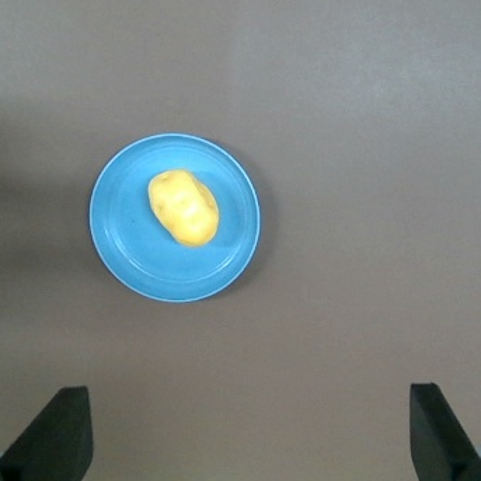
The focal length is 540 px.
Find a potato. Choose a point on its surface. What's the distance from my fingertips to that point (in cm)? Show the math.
Where the fingertips would meet: pixel (250, 394), depth ≈ 16.4 cm
Potato: pixel (185, 208), depth ≈ 59.5 cm
Forward = object depth − fingertip depth = 59.5 − 16.4 = 43.1 cm
Right of the fingertips ≈ -10.0 cm
Down from the fingertips ≈ -4.8 cm
Straight-line distance = √(forward² + right² + down²) = √(43.1² + (-10.0)² + (-4.8)²) = 44.5 cm
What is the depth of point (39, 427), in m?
0.125
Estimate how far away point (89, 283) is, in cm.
66.1
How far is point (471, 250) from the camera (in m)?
0.650
